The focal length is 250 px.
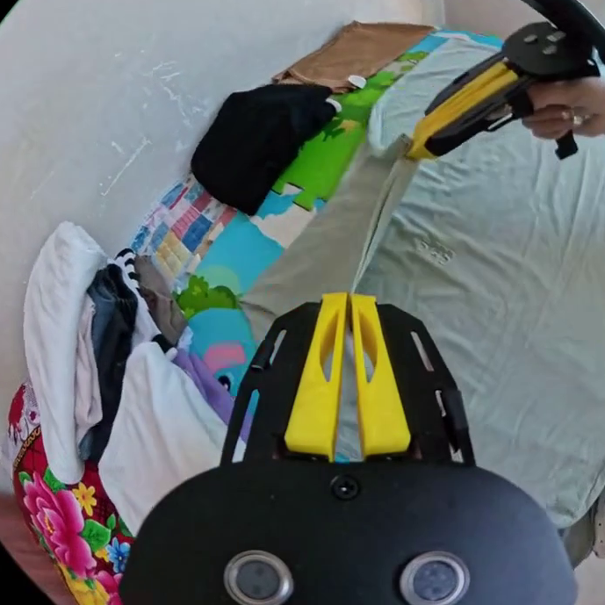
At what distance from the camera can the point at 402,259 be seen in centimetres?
33.4

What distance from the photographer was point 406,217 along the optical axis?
1.127 ft

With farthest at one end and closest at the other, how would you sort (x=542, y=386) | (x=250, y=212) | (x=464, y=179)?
(x=250, y=212)
(x=464, y=179)
(x=542, y=386)

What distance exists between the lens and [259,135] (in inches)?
17.86

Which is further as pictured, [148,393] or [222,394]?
[222,394]

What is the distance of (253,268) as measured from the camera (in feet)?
1.511

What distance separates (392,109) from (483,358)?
0.515 meters

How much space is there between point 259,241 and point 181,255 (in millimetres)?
249

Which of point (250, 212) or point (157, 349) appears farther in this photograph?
point (250, 212)

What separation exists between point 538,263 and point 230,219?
22.96 inches

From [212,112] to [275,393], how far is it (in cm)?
85.6

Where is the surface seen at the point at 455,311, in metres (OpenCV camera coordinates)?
(0.199, 0.013, 0.284)

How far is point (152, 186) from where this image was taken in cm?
64.6

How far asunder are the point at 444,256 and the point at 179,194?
29.57 inches

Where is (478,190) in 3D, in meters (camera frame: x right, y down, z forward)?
(0.267, -0.177, 0.295)

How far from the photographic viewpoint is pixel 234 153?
50.6 centimetres

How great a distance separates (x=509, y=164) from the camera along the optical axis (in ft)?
0.895

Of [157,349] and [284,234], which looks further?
[284,234]

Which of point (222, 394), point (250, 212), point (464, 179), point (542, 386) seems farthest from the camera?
point (250, 212)

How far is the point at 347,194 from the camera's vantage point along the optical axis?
392 millimetres

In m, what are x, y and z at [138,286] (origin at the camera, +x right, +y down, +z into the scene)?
(-0.379, -0.032, 0.511)

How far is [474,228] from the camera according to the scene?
29.0cm

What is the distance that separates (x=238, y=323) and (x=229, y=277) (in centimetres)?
9.8
